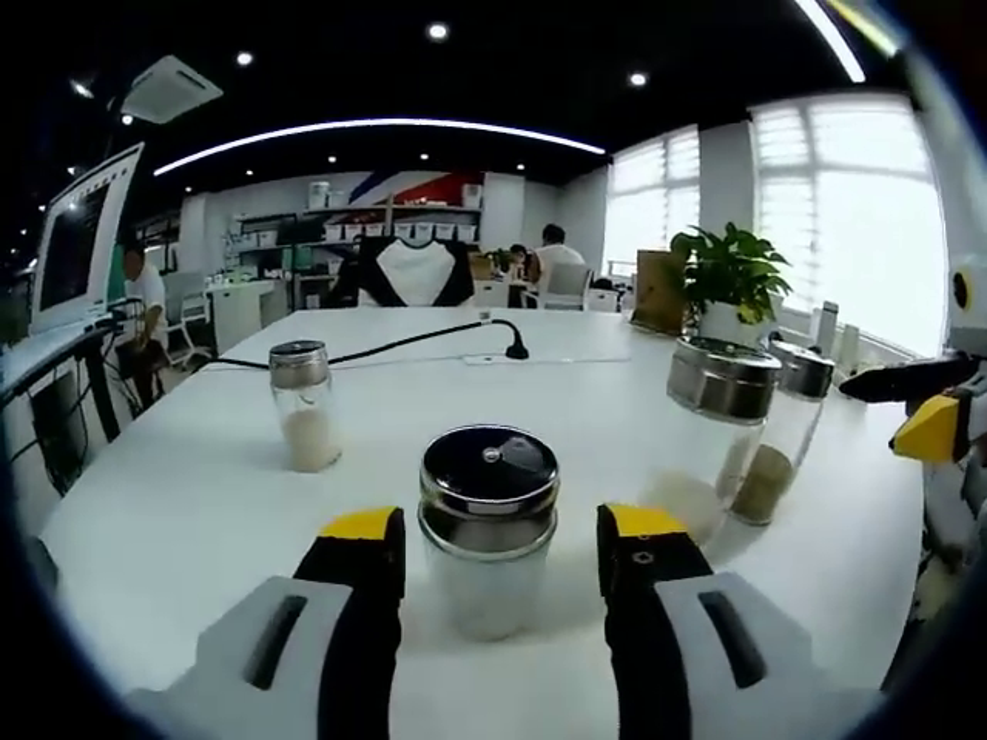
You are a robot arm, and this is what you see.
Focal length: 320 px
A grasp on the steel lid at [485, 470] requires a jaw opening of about 4 cm.
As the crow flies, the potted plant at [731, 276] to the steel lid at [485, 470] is 89 cm.
